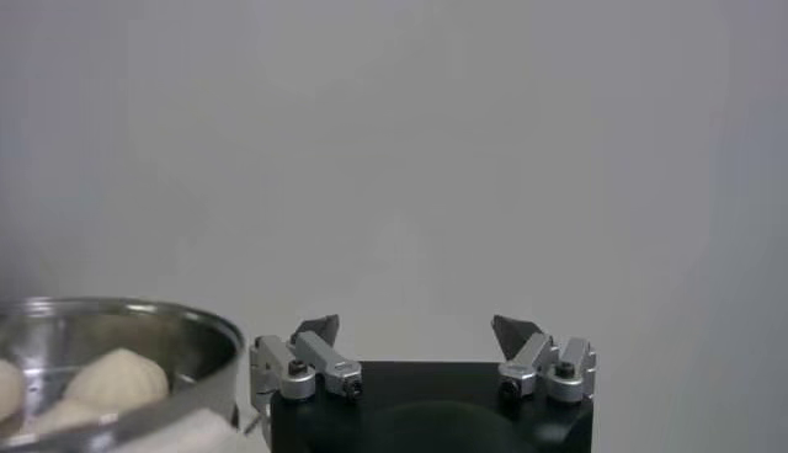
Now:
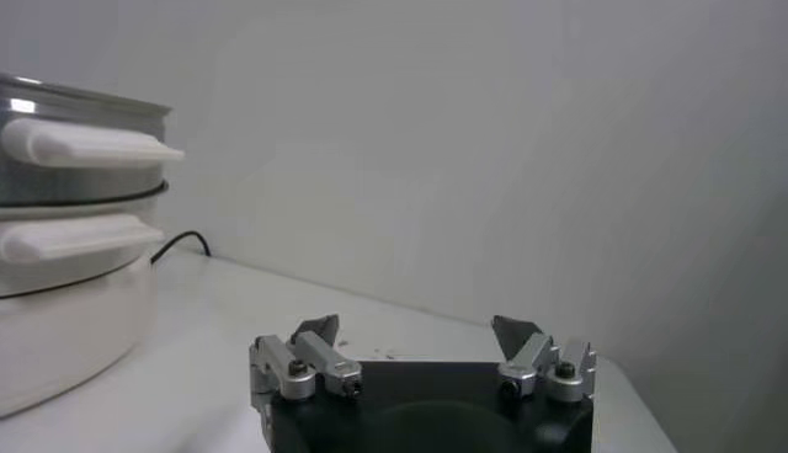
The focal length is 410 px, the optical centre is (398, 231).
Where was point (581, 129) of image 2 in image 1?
[726, 314]
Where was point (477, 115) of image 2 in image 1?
[583, 294]
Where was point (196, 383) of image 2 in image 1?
out of view
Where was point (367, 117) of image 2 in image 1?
[455, 294]
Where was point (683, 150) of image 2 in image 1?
out of view
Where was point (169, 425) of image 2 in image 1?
out of view
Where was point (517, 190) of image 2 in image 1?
[645, 385]
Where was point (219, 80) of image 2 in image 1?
[304, 253]
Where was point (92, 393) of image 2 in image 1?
out of view
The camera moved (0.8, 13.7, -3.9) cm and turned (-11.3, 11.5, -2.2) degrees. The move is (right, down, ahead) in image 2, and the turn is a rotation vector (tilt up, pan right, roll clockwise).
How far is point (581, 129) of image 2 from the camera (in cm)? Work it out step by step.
Match in image 1: (726, 314)
Lens distortion: small
Without the rotation = (726, 314) rotated by (11.3, -11.5, 2.2) degrees = (602, 236)
Parallax in y = 236 - 129 = 107 px
Pixels from centre = 236 - 231 = 5 px
Depth = (focal length * move down - pixels from centre * move ahead) / parallax = (410 * 13.7 - 5 * (-3.9)) / 107 = (5617 - (-19.5)) / 107 = 5636.5 / 107 = 52.7 cm
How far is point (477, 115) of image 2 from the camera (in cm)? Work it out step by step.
Match in image 1: (583, 294)
Lens distortion: small
Without the rotation = (583, 294) rotated by (11.3, -11.5, 2.2) degrees = (489, 216)
Parallax in y = 216 - 115 = 101 px
Pixels from centre = 216 - 231 = -15 px
Depth = (focal length * move down - pixels from centre * move ahead) / parallax = (410 * 13.7 - (-15) * (-3.9)) / 101 = (5617 - 58.5) / 101 = 5558.5 / 101 = 55.0 cm
